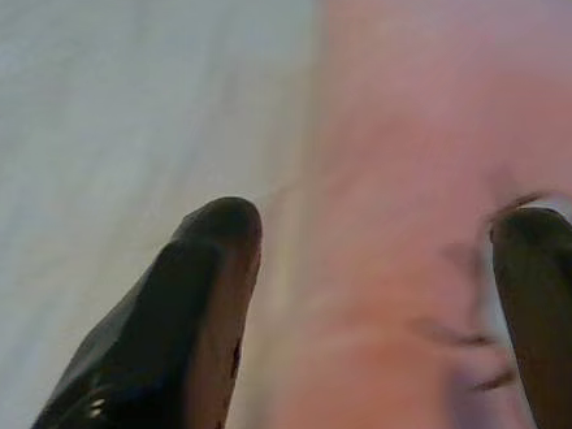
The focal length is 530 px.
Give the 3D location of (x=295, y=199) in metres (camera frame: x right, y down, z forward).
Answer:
(0.006, -0.009, 0.323)

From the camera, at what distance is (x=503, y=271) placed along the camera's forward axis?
9.8 centimetres

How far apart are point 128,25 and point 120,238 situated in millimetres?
262

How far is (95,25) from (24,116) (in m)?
0.145

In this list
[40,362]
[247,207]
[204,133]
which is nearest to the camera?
[247,207]

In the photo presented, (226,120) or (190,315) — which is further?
(226,120)

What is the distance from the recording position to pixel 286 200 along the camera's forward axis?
322 millimetres

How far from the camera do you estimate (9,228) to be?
297 millimetres

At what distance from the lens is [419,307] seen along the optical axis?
0.583ft

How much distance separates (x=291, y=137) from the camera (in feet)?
1.204

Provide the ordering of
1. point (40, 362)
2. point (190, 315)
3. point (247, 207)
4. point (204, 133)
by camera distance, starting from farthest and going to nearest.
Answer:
point (204, 133)
point (40, 362)
point (247, 207)
point (190, 315)

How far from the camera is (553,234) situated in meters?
0.083

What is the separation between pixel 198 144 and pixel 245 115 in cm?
4.7

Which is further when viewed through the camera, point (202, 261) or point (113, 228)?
point (113, 228)

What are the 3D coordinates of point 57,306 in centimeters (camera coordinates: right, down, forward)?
(-10.9, 4.4, 26.4)

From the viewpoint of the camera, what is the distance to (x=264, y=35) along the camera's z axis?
18.72 inches

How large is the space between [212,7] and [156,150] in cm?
23.2

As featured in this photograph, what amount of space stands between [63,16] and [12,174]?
221mm

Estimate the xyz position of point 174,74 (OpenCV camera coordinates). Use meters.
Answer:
(-0.088, -0.111, 0.419)

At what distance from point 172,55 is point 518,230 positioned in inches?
15.69

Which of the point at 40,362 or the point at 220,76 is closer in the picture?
the point at 40,362

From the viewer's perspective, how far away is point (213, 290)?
0.233ft

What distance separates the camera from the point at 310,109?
1.287ft
